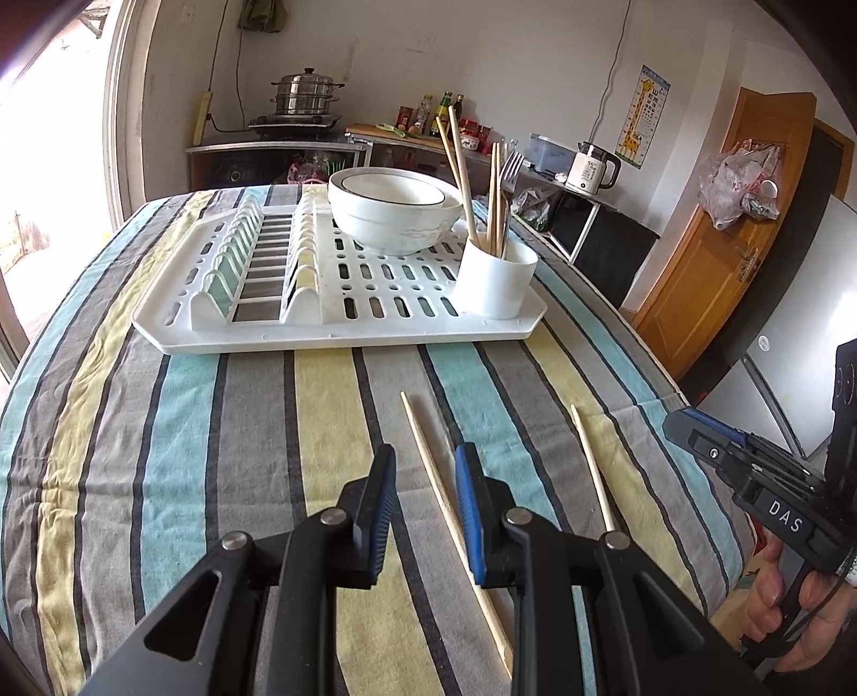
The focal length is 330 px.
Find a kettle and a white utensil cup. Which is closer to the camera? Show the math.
Kettle: pixel (587, 172), depth ≈ 108.5 cm
White utensil cup: pixel (492, 286), depth ≈ 27.5 cm
Compare the depths: 27.5 < 108.5
Closer: white utensil cup
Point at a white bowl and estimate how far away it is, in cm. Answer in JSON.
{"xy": [382, 226], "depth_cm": 29.7}
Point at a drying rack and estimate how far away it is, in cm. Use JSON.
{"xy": [272, 276], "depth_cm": 28.4}
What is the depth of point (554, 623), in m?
0.04
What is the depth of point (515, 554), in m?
0.07
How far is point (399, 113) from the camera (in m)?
1.21
